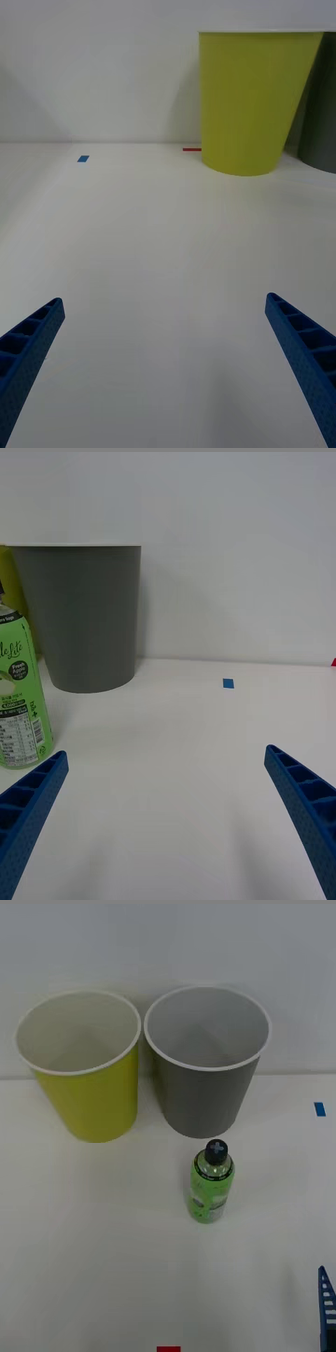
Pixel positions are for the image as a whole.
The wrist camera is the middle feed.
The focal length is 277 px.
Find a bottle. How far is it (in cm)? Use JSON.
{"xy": [19, 712], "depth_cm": 27.6}
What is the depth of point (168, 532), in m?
0.495
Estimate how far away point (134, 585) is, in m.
0.432
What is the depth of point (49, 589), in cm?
37.7
